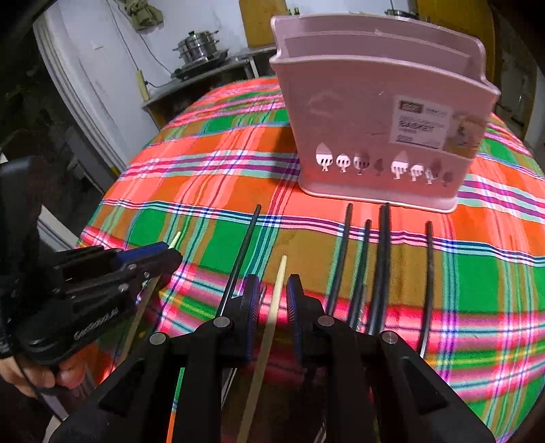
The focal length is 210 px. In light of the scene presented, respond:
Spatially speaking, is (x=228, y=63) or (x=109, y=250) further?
(x=228, y=63)

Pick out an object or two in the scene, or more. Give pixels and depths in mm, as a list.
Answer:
- pink utensil holder (358,119): 106 mm

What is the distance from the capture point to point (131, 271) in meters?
0.116

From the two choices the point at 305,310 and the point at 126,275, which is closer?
the point at 305,310

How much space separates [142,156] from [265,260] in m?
0.326

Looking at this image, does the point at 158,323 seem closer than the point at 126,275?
No

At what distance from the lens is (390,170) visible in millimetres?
129

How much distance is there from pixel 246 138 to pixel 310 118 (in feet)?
0.448

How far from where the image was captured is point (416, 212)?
0.135m

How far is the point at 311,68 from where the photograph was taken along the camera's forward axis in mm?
86

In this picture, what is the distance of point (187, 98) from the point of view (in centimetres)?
114.5

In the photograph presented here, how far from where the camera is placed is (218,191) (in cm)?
19.7

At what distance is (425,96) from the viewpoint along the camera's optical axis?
0.237 feet

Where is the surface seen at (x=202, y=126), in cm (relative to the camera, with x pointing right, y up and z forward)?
(-11.1, 16.7, 30.0)

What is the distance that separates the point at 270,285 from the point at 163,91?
1447mm

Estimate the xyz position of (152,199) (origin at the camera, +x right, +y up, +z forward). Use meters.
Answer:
(-0.143, 0.036, 0.223)

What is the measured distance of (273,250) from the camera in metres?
0.150

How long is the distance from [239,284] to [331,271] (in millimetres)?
63
